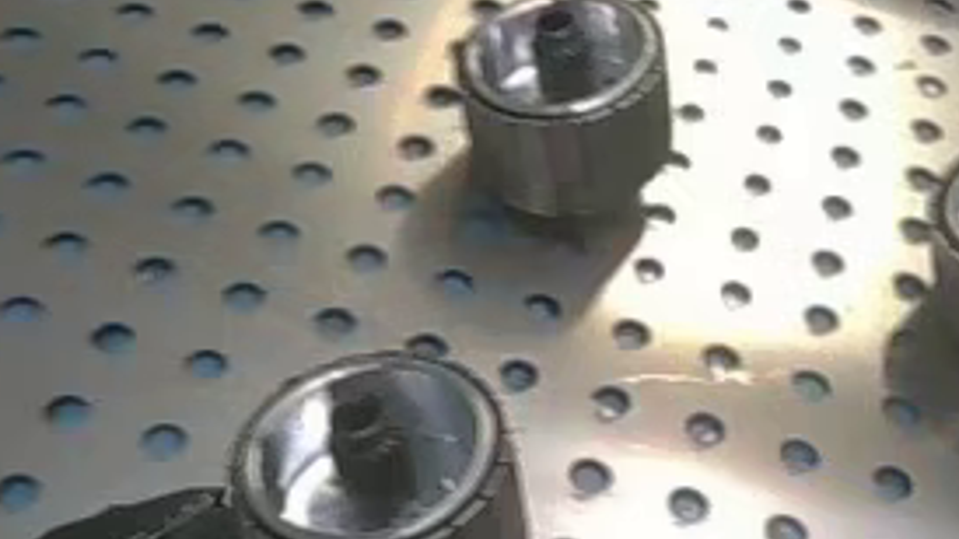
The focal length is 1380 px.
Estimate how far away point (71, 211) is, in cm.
21.8
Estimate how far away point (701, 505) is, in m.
0.202
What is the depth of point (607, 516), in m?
0.198
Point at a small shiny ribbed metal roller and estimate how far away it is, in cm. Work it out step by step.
Position in the image: (561, 71)
Edges: (469, 122), (666, 89)
Size in the image = √((666 - 469)² + (122 - 89)²) = 200 px
Actual size ≈ 3.2 cm
Depth = focal length × actual size / size in the image = 1380 × 3.2 / 200 = 22.1 cm
